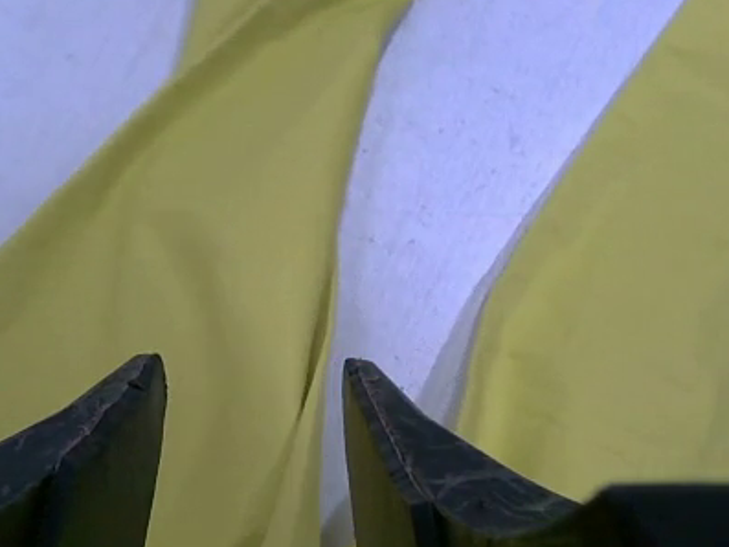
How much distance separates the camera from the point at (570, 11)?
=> Roughly 29.7 centimeters
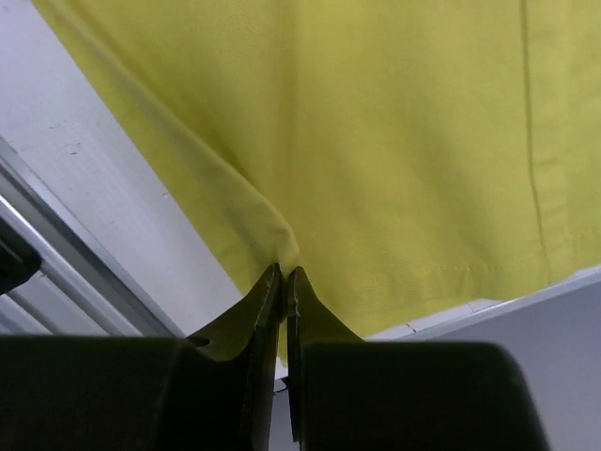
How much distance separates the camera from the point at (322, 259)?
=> Roughly 17.4 centimeters
